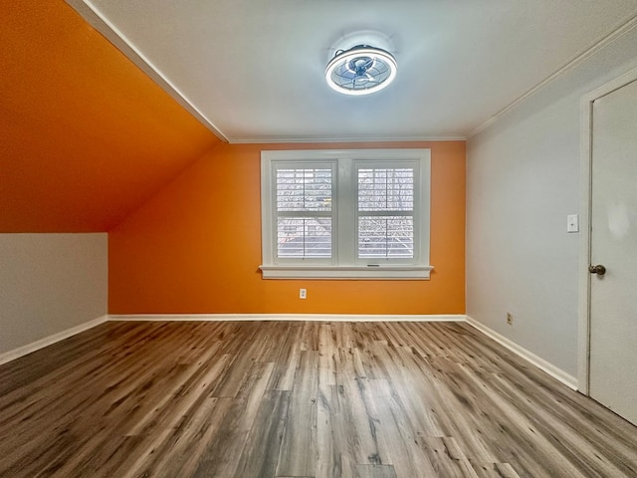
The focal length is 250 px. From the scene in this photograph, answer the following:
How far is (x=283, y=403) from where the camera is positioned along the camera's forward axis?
168 cm

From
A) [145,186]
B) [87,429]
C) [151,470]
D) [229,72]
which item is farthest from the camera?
[145,186]

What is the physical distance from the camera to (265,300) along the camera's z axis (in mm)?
3311

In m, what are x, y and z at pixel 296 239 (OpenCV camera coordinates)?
(-0.30, 0.01, 3.34)

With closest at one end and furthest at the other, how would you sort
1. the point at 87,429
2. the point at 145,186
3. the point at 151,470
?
the point at 151,470 → the point at 87,429 → the point at 145,186

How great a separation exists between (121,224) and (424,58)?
12.4ft

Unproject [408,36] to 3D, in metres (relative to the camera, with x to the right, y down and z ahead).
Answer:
(0.55, -1.24, 1.55)

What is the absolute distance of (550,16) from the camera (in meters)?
1.41

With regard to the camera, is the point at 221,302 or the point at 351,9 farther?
the point at 221,302

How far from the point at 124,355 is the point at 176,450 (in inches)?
59.5

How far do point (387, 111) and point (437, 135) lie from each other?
3.45 ft

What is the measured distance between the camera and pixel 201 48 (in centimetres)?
163

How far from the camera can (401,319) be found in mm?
3256

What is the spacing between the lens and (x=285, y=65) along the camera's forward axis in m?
1.81

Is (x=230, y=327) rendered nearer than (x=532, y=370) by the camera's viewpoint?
No

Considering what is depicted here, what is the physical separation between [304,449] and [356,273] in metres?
2.13

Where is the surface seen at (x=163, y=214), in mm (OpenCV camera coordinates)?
(-2010, -317, 3287)

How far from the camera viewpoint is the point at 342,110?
2486 mm

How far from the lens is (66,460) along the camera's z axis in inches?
49.8

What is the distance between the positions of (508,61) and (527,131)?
0.78m

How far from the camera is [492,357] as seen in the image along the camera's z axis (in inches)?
91.0

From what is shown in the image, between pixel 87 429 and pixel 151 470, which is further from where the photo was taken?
pixel 87 429

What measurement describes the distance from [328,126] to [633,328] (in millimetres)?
2893
